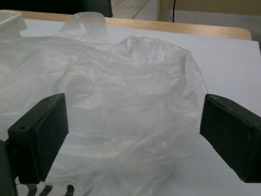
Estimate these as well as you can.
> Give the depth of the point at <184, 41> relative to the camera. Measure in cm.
It's 34.3 cm away.
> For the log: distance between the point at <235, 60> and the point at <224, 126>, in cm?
~25.5 cm
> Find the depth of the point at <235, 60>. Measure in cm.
It's about 29.0 cm away.
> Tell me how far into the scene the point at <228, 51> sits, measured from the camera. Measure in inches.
Approximately 12.2 in.
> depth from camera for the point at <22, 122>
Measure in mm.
Looks like 66 mm.
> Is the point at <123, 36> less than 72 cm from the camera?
yes
